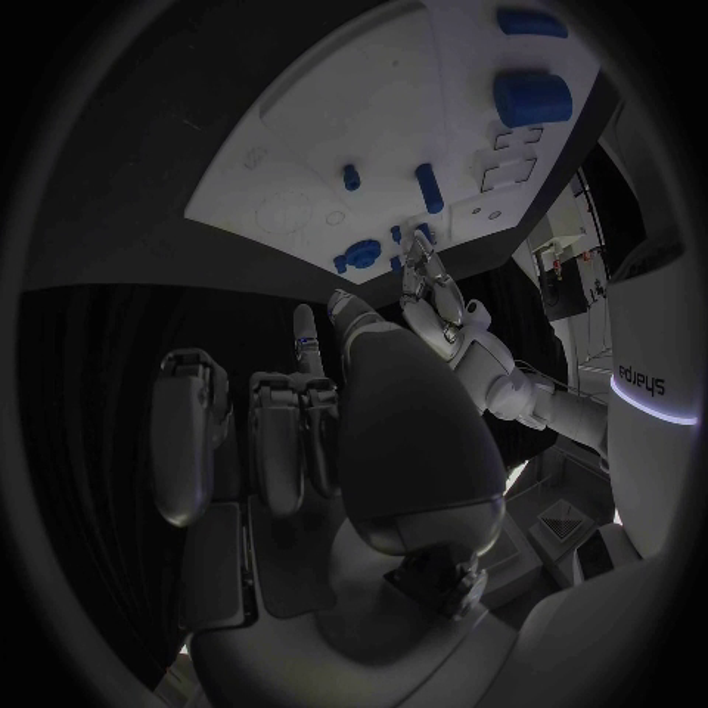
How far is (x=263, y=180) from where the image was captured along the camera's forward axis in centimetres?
13.6

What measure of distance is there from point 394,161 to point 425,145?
0.029 metres

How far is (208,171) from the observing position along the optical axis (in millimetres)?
105

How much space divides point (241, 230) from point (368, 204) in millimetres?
142

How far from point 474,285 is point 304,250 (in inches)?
50.33

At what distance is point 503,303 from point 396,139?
1.460m

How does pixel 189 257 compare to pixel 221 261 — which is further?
pixel 221 261

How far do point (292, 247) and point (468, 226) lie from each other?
288 millimetres

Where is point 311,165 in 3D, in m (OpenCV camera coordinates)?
(-0.029, -0.118, 0.125)

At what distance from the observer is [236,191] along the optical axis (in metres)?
0.134

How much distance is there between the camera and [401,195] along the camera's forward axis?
0.182m

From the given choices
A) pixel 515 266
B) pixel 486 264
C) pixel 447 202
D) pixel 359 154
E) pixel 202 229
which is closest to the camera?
pixel 359 154

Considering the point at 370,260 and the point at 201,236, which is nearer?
the point at 201,236

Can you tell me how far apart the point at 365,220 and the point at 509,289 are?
1.445 meters

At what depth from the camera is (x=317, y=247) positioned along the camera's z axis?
0.268 meters

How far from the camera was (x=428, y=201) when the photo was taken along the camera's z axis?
14.6 centimetres

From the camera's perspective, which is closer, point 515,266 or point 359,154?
point 359,154

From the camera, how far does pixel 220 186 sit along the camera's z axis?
0.122 metres

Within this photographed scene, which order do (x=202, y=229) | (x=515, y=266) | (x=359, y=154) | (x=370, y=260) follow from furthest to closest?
(x=515, y=266)
(x=370, y=260)
(x=202, y=229)
(x=359, y=154)

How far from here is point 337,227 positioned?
23.6 cm

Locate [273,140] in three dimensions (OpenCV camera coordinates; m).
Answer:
(-0.055, -0.125, 0.105)

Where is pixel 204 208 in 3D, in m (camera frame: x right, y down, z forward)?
(-0.134, -0.108, 0.133)

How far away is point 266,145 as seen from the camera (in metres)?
0.106
